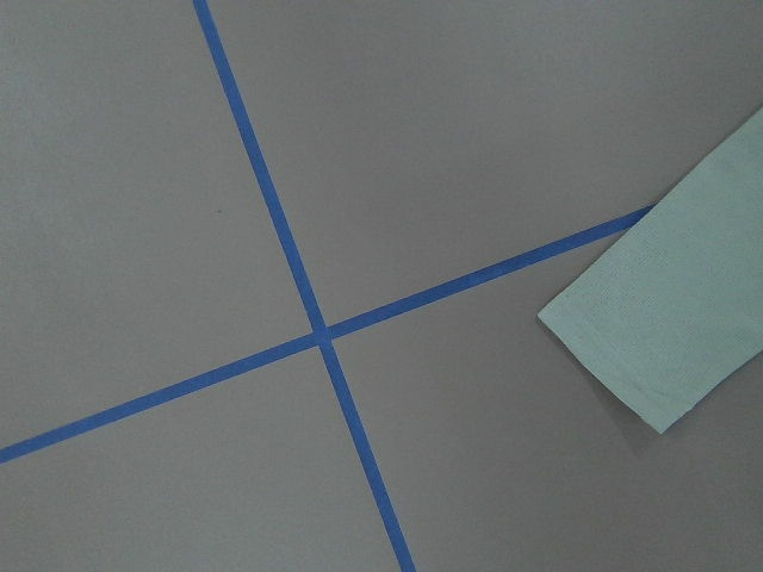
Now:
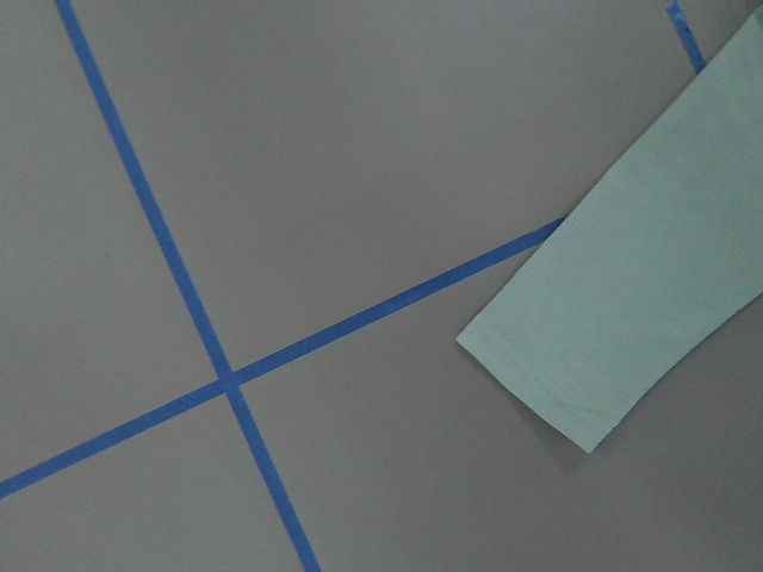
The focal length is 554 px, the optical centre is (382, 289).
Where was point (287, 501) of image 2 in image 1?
[368, 451]
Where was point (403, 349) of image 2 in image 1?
[486, 320]
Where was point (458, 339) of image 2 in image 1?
[539, 314]
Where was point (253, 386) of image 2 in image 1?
[344, 342]
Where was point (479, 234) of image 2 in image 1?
[568, 216]
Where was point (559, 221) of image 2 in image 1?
[647, 209]
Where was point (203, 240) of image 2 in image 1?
[308, 203]
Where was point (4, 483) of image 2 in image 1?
[115, 409]
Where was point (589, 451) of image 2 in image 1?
[661, 431]
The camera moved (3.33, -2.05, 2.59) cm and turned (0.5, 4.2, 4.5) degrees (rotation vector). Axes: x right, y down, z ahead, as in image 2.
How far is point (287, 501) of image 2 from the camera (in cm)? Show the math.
Same point in image 1: (368, 451)
Lens distortion: small
Corrected for the turn = (368, 451) rotated by (-0.5, -4.2, -4.5) degrees = (340, 459)
Disparity in x = 340 - 287 = 53 px
Pixels from centre = 340 - 382 = -42 px
Depth = (focal length * move right - pixels from centre * move ahead) / disparity = (554 * 3.33 - (-42) * 2.59) / 53 = (1844.82 - (-108.78)) / 53 = 1953.6 / 53 = 36.9 cm
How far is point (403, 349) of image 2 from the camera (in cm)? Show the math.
Same point in image 1: (486, 320)
Lens distortion: small
Corrected for the turn = (486, 320) rotated by (-0.5, -4.2, -4.5) degrees = (447, 318)
Disparity in x = 447 - 403 = 44 px
Pixels from centre = 447 - 382 = 65 px
Depth = (focal length * move right - pixels from centre * move ahead) / disparity = (554 * 3.33 - 65 * 2.59) / 44 = (1844.82 - 168.35) / 44 = 1676.47 / 44 = 38.1 cm
